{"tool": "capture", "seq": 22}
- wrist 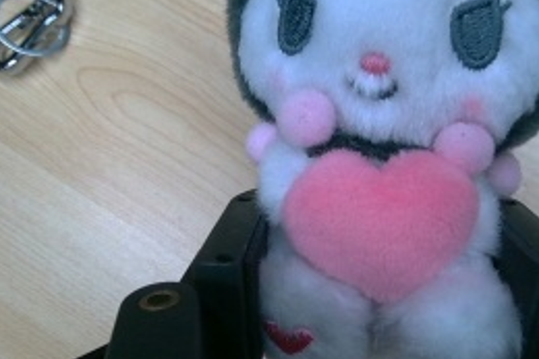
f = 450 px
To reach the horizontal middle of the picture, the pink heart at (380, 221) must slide left.
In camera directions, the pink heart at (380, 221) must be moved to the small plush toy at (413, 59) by 0.005 m right, 0.025 m up and 0.000 m back.
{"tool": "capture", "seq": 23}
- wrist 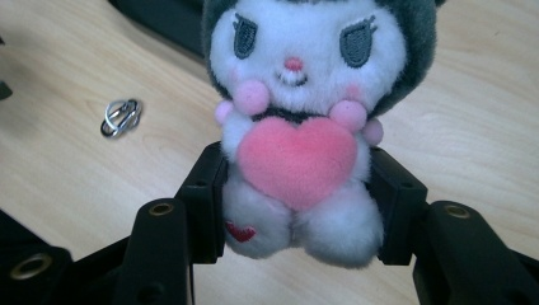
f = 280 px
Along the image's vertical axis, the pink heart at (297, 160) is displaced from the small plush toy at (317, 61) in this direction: down.
